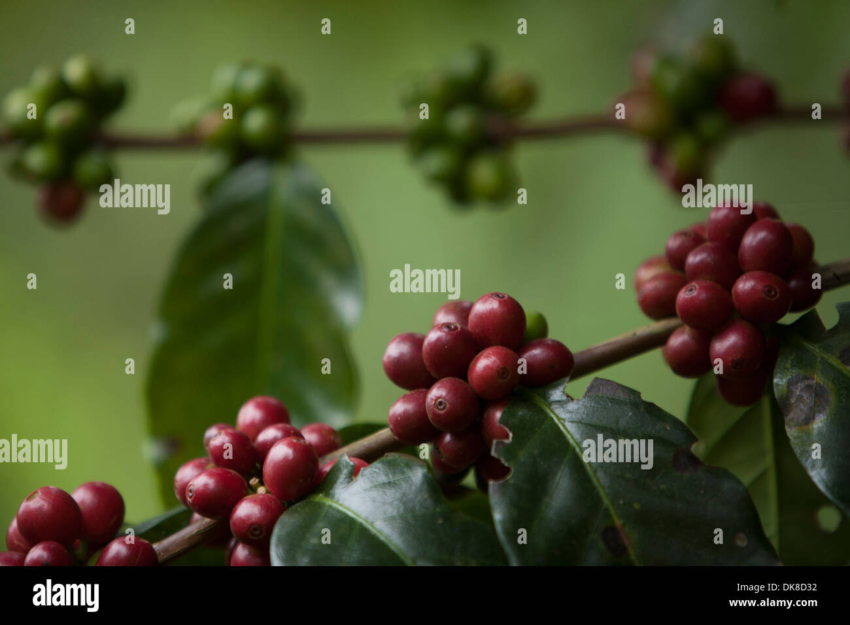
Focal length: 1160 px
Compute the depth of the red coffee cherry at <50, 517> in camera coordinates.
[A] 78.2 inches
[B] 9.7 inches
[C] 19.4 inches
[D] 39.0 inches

B

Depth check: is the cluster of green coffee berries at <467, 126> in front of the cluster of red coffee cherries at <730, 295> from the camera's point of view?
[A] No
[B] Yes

A

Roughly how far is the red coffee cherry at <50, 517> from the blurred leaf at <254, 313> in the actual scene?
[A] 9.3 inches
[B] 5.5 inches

B

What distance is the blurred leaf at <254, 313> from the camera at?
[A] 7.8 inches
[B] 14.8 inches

B

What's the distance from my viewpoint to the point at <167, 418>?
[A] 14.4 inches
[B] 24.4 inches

A

